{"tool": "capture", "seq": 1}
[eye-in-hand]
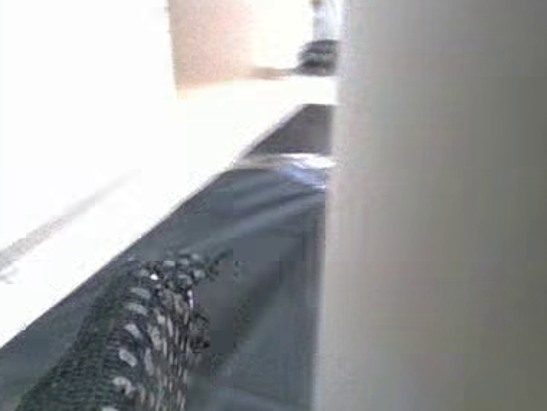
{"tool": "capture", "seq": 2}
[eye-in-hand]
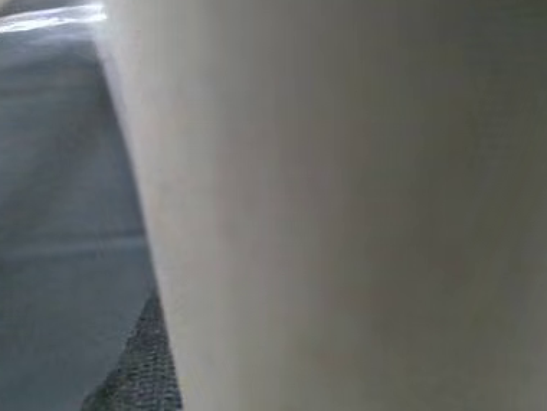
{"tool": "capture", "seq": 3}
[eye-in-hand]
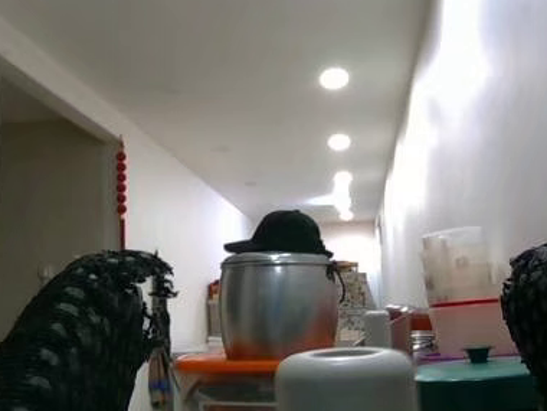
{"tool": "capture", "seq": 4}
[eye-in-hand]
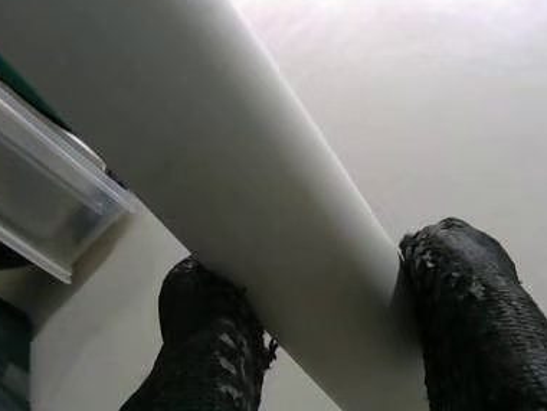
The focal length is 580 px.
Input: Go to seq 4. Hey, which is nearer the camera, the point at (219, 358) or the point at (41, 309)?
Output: The point at (219, 358)
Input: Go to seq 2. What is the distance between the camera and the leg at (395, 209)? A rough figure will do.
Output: 48 mm
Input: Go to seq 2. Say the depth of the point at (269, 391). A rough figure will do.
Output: 60 mm
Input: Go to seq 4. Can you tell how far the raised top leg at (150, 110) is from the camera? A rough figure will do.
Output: 73 mm
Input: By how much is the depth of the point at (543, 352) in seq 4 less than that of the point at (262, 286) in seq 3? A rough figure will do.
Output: 1241 mm
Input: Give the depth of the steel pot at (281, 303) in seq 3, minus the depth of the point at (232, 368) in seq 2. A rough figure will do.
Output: 1229 mm
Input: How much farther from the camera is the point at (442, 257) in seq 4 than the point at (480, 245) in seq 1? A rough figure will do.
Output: 37 mm
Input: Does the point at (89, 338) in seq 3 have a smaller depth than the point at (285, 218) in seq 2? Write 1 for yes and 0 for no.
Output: 0
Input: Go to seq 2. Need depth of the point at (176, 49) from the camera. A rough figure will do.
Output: 48 mm
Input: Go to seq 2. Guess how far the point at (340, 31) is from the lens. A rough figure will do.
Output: 44 mm
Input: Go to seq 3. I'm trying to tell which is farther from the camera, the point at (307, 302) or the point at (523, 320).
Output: The point at (307, 302)
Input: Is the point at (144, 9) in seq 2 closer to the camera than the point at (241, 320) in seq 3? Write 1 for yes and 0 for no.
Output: 1
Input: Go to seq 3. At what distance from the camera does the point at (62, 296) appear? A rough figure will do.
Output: 80 mm
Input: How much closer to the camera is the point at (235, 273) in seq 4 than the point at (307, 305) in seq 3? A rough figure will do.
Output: 1215 mm
